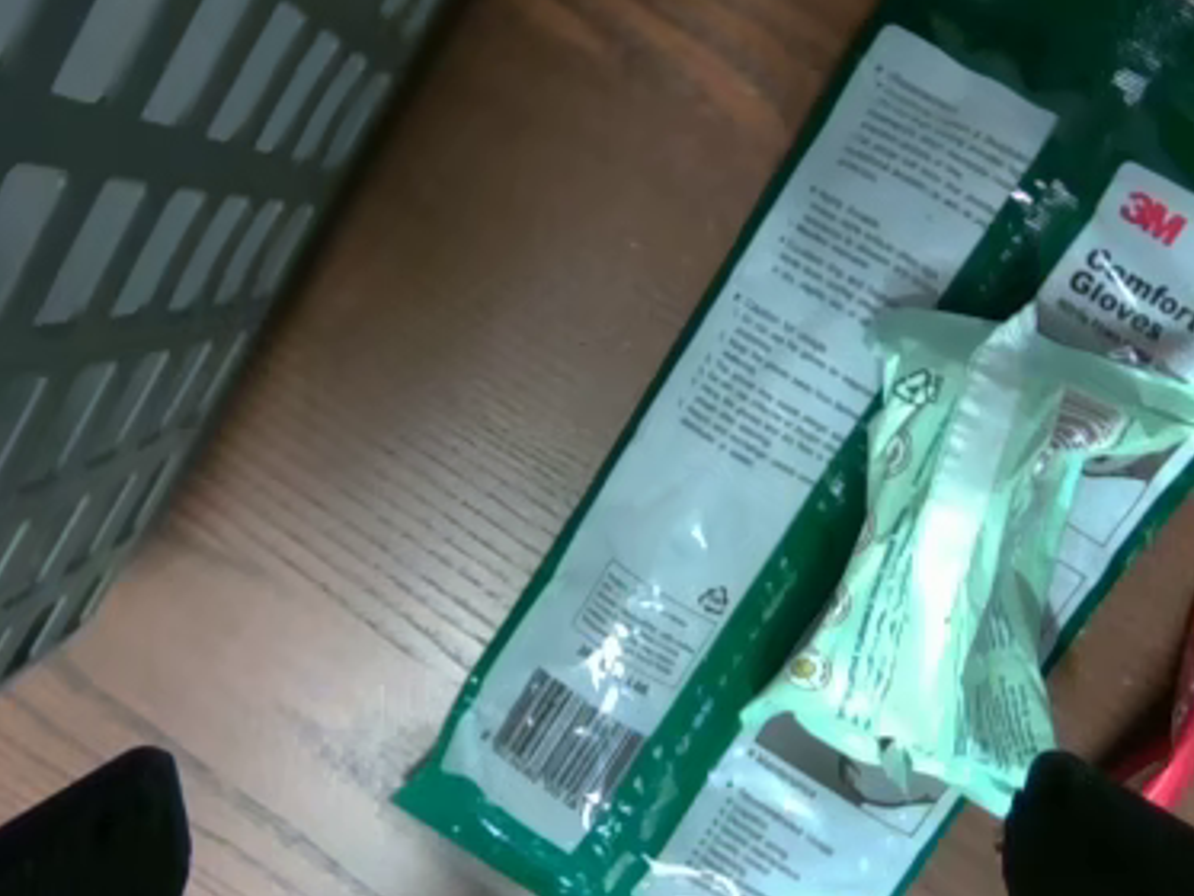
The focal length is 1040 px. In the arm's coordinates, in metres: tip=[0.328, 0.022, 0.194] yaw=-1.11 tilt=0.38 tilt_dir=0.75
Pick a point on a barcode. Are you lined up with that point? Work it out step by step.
Barcode: at (561, 740)
Spot straight below the gripper: (659, 503)
Error right in the picture ≈ -0.027 m
Error up in the picture ≈ -0.069 m
Picture right, in the arm's axes = (cos(yaw), sin(yaw)) = (cos(-1.11), sin(-1.11)) = (0.445, -0.896)
Picture up, in the arm's axes = (-sin(yaw), cos(yaw)) = (0.896, 0.445)
Move = error right × picture right + error up × picture up = -0.027 × (0.445, -0.896) + (-0.069) × (0.896, 0.445) = (-0.074, -0.007) m
Goal = tip + move = (0.328, 0.022) + (-0.074, -0.007) = (0.254, 0.015) m
Distance to move = √((-0.074)² + (-0.007)²) = 0.074 m
Lined up (within 0.02 m)? 0.074 ≥ 0.02, so no
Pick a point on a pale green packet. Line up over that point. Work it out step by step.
Pale green packet: at (910, 683)
Spot straight below the gripper: (659, 503)
Error right in the picture ≈ 0.061 m
Error up in the picture ≈ -0.036 m
Picture right, in the arm's axes = (cos(yaw), sin(yaw)) = (cos(-1.11), sin(-1.11)) = (0.445, -0.896)
Picture up, in the arm's axes = (-sin(yaw), cos(yaw)) = (0.896, 0.445)
Move = error right × picture right + error up × picture up = 0.061 × (0.445, -0.896) + (-0.036) × (0.896, 0.445) = (-0.005, -0.071) m
Goal = tip + move = (0.328, 0.022) + (-0.005, -0.071) = (0.323, -0.049) m
Distance to move = √((-0.005)² + (-0.071)²) = 0.071 m
Lined up already (within 0.02 m)? 0.071 ≥ 0.02, so no
